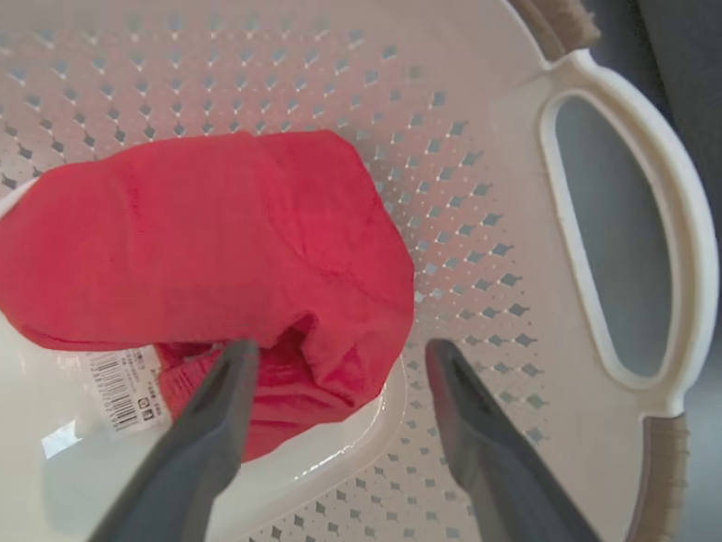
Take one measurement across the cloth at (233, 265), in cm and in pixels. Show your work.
Real size ~ 16.2 cm
Edges: (58, 168), (397, 356)
Size in pixels = sqrt((397 - 58)**2 + (356 - 168)**2) = 388 px
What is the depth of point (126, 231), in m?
0.170
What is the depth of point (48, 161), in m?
0.186
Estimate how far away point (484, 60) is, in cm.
14.5
